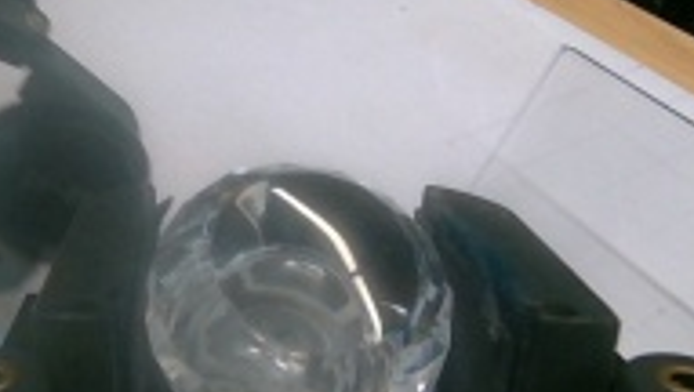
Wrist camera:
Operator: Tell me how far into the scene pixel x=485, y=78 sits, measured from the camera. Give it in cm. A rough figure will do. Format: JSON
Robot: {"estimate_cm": 44}
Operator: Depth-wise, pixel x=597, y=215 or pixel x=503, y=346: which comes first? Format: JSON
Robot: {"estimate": "pixel x=503, y=346"}
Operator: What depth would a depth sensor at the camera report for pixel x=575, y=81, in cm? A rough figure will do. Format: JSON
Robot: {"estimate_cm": 29}
